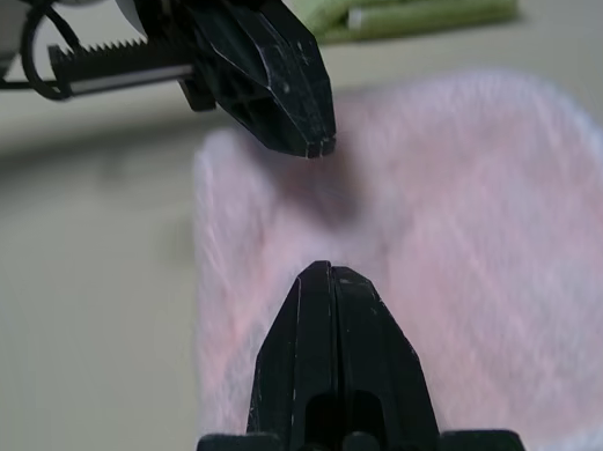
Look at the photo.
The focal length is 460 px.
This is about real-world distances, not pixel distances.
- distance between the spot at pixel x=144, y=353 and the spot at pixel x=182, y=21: 126 mm
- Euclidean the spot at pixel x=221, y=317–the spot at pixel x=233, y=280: 14 mm
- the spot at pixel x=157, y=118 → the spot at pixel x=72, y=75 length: 130 mm
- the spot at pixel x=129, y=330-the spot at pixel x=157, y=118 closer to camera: The spot at pixel x=129, y=330
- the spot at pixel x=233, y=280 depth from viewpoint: 162 mm
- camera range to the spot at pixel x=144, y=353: 166 mm
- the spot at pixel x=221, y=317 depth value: 157 mm
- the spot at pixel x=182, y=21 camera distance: 175 mm
